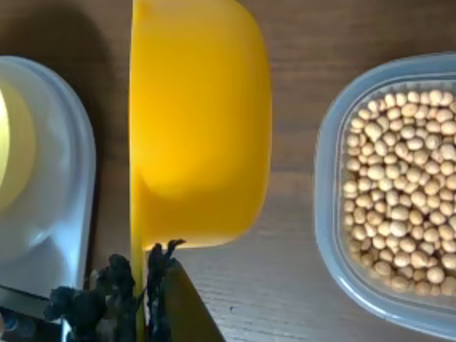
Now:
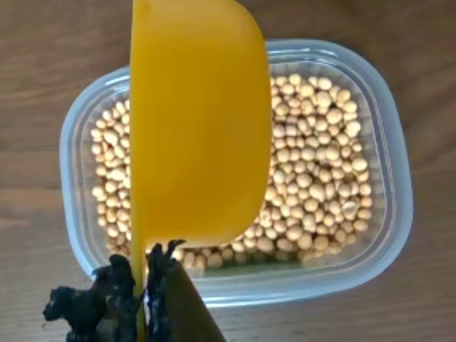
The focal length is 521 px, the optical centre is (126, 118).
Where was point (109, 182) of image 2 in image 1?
[363, 180]
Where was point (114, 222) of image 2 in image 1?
[361, 224]
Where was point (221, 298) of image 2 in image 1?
out of view
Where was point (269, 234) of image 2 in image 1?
out of view
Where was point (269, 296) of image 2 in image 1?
out of view
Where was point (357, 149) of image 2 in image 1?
out of view
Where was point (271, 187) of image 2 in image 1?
out of view
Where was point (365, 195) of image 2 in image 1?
out of view
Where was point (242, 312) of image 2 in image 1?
out of view
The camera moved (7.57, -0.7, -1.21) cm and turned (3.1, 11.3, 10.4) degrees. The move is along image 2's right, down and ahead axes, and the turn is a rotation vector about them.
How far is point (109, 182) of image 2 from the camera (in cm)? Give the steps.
Same point in image 1: (363, 180)
Lens distortion: small
With the camera's turn undone = (363, 180) rotated by (-3.1, -11.3, -10.4) degrees = (258, 171)
Parallax in x = 258 − 109 = 149 px
Pixels from centre = 258 − 126 = 132 px
Depth = (focal length × move right − pixels from centre × move ahead) ÷ parallax = (521 × 7.57 − 132 × (-1.21)) ÷ 149 = (3943.97 − (-159.72)) ÷ 149 = 4103.69 ÷ 149 = 27.5 cm
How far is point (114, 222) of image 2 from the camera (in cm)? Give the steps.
Same point in image 1: (361, 224)
Lens distortion: small
With the camera's turn undone = (361, 224) rotated by (-3.1, -11.3, -10.4) degrees = (265, 212)
Parallax in x = 265 − 114 = 151 px
Pixels from centre = 265 − 126 = 139 px
Depth = (focal length × move right − pixels from centre × move ahead) ÷ parallax = (521 × 7.57 − 139 × (-1.21)) ÷ 151 = (3943.97 − (-168.19)) ÷ 151 = 4112.16 ÷ 151 = 27.2 cm
